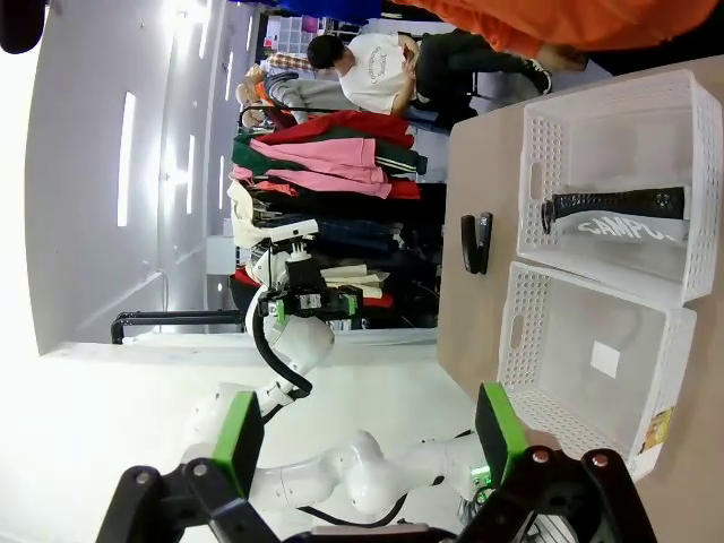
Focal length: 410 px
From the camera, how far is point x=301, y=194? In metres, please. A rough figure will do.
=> 1.83
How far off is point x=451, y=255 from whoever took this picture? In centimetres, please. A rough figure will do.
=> 94
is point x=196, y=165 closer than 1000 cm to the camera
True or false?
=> True.
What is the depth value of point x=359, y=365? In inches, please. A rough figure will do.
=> 75
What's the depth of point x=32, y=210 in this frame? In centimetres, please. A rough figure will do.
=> 161
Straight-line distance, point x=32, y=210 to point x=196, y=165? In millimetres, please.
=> 3492
